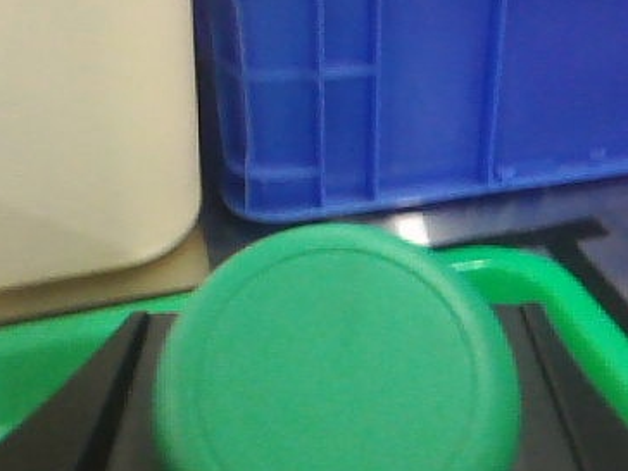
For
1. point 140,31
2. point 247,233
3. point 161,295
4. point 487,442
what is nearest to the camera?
point 487,442

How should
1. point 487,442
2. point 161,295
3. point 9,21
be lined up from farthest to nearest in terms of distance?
point 161,295 > point 9,21 > point 487,442

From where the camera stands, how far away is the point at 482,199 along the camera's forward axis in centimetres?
47.1

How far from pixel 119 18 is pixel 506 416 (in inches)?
11.83

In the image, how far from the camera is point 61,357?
1.107 ft

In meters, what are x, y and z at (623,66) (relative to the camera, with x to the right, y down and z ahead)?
(0.165, -0.090, 0.447)

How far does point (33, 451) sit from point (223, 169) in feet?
1.227

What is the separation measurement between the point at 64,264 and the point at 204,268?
0.214ft

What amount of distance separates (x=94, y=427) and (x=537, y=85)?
39.3 cm

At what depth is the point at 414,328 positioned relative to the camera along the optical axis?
8.6cm

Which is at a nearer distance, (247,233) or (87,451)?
(87,451)

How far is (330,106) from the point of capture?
418mm

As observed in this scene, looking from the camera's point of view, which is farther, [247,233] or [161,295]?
[247,233]

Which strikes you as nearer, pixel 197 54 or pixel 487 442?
pixel 487 442

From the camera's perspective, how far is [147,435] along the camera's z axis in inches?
3.52

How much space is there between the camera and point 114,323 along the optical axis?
34.1 cm

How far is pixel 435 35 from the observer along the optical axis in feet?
1.350

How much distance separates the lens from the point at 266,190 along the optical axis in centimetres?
43.7

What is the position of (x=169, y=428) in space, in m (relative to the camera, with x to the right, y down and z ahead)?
(-0.013, 0.017, 0.080)

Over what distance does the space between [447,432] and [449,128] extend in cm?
37.6

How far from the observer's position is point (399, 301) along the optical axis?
8.8 cm

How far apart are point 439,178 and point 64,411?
0.384 m

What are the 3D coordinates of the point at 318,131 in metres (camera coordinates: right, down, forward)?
(0.002, -0.052, 0.425)
